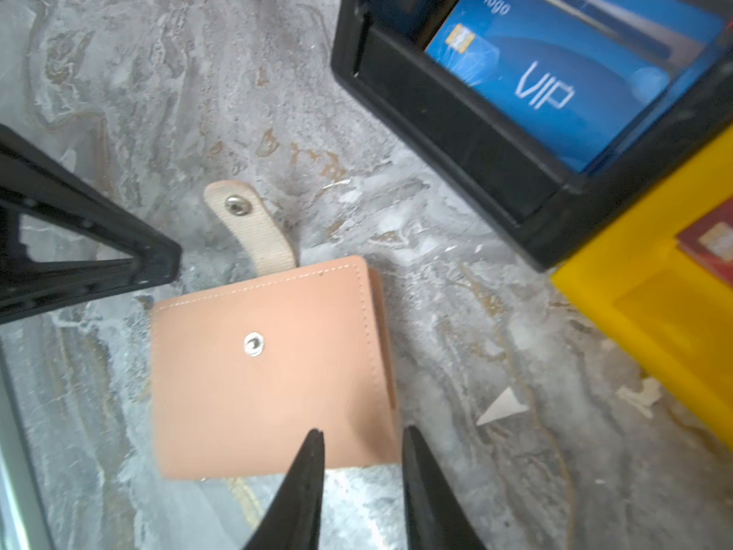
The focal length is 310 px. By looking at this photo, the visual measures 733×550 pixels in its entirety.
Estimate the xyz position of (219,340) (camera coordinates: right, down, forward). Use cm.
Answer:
(-6.5, 2.7, 13.5)

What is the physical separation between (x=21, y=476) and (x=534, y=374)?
0.898ft

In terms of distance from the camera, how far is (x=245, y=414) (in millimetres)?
127

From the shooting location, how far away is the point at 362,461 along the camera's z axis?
0.380 feet

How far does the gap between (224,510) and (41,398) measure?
134mm

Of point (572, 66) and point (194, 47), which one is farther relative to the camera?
point (194, 47)

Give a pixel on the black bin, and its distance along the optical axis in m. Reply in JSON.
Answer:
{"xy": [441, 123], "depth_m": 0.112}

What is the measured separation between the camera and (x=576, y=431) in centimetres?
11.6

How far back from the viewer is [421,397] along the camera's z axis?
131 mm

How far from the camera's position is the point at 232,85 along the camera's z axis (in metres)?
0.188

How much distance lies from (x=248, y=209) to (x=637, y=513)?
18.0cm

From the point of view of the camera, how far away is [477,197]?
0.110m

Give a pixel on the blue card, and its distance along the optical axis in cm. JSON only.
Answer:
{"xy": [546, 90], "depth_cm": 12.2}

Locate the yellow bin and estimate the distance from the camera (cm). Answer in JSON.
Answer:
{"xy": [684, 343], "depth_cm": 8.3}

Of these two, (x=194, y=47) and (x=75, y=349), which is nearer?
(x=75, y=349)

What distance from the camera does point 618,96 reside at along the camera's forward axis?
0.114m

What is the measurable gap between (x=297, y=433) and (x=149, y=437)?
0.093 meters

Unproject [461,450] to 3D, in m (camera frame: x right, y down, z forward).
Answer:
(0.038, 0.065, 0.124)

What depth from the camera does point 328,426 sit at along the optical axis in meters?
0.120

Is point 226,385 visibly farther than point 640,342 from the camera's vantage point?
Yes
